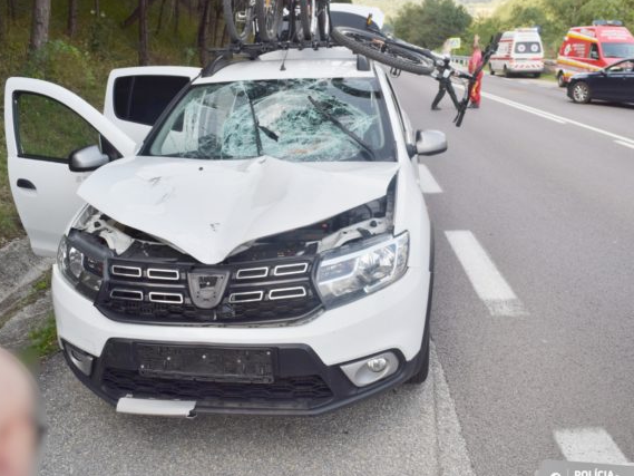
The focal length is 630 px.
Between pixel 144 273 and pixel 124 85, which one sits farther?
pixel 124 85

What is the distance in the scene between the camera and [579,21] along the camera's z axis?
52.3m

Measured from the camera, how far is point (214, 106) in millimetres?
4197

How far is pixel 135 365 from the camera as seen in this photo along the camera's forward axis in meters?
2.76

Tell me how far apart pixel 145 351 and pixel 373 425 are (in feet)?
3.83

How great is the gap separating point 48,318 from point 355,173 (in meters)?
2.34

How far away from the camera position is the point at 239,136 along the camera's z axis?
4040 mm

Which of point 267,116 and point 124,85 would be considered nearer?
point 267,116

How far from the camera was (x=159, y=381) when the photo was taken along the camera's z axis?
111 inches

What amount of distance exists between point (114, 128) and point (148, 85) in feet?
3.77

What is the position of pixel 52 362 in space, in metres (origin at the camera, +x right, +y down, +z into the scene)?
(-1.58, 0.75, 3.74)

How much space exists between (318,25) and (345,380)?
5.05m

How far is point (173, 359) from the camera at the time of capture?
272 centimetres

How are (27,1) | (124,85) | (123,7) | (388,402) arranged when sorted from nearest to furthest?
(388,402)
(124,85)
(27,1)
(123,7)

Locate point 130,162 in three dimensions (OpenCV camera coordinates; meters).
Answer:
(-1.14, -0.46, 3.83)

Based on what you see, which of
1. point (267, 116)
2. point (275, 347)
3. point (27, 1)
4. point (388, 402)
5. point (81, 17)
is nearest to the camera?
point (275, 347)

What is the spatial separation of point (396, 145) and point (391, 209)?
2.54ft

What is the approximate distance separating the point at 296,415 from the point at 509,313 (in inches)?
85.2

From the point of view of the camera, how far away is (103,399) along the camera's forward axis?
303cm

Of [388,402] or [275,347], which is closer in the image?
[275,347]

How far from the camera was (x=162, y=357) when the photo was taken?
2729 millimetres

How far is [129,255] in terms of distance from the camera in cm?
291

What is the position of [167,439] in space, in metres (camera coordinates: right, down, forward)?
(-0.72, 0.97, 3.01)
